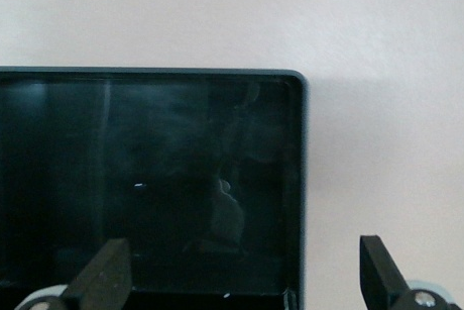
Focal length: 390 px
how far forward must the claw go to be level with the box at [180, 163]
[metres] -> 0.218
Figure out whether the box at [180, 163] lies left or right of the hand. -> left
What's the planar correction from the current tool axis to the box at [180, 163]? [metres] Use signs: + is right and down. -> (-0.076, 0.026)
